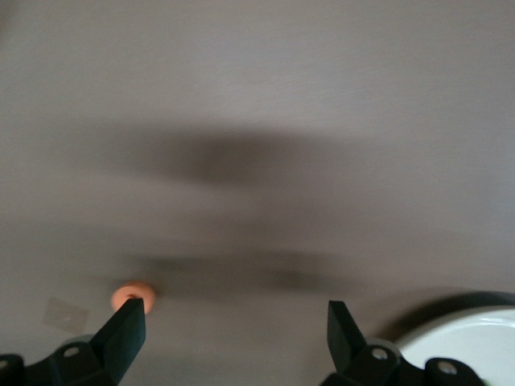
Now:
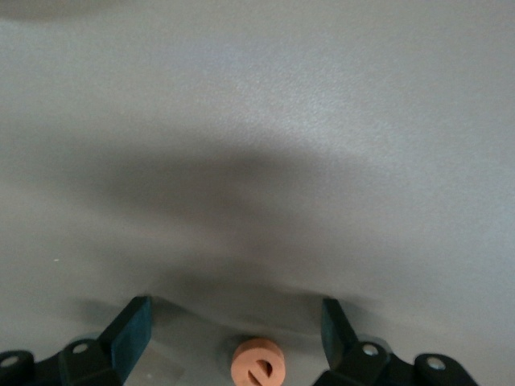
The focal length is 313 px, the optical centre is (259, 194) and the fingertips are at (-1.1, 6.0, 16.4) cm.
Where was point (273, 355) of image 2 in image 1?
[143, 292]
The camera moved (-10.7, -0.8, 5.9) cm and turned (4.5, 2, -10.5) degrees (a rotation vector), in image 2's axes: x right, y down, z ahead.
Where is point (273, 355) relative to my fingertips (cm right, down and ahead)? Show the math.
Match in image 1: (143, 292)
Lens distortion: small
With the camera's turn undone = (143, 292) rotated by (-4.5, -2, 10.5) degrees = (108, 296)
Disparity in x = 108 - 273 = -165 px
Pixels from centre = 108 - 259 = -151 px
Depth = (focal length * move right - pixels from centre * move ahead) / disparity = (313 * (-10.7) - (-151) * 5.9) / (-165) = (-3349.1 - (-890.9)) / (-165) = -2458.2 / (-165) = 14.9 cm
Right of the camera = (x - centre x) * depth / focal length = (273 - 259) * 14.9 / 313 = 0.7 cm
Down from the camera = (y - centre y) * depth / focal length = (355 - 194) * 14.9 / 313 = 7.7 cm
From the fingertips = (right, down, depth) - fingertips = (0.7, 7.7, 14.9) - (-1.1, 6.0, 16.4) = (1.8, 1.7, -1.5) cm
Between the fingers? maybe
